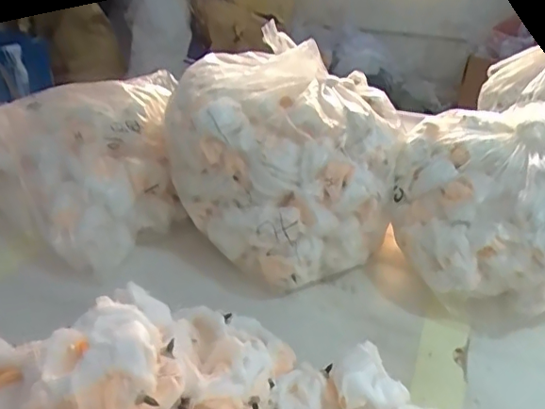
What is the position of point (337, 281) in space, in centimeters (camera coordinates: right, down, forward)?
(6.8, 8.1, 55.5)

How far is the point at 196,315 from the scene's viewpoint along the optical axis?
40.8 centimetres

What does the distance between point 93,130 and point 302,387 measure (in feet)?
1.107

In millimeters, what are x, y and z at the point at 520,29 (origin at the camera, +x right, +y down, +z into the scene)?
(925, -653, 1974)

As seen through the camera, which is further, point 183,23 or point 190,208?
point 183,23

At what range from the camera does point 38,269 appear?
534 millimetres

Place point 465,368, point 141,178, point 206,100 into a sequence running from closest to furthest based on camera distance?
point 465,368, point 206,100, point 141,178

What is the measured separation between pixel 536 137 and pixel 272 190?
10.74 inches

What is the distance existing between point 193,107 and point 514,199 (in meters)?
0.317

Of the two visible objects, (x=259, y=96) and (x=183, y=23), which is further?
(x=183, y=23)

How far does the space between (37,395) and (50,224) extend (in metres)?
0.279

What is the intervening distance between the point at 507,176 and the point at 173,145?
1.162 ft

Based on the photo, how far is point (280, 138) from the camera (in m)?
0.516

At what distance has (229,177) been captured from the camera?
52.8 cm

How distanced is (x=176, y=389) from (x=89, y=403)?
0.052 m

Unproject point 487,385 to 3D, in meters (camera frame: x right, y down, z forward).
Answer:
(0.183, 0.154, 0.450)

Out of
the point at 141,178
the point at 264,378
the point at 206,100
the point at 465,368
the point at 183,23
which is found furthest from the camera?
the point at 183,23

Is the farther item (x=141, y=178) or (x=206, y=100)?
(x=141, y=178)

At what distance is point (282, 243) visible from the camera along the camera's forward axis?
51.2cm

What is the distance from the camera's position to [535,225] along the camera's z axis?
47.0 cm

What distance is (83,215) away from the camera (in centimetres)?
52.8

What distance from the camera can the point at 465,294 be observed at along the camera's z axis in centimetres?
49.5

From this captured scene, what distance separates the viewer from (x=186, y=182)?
1.862ft
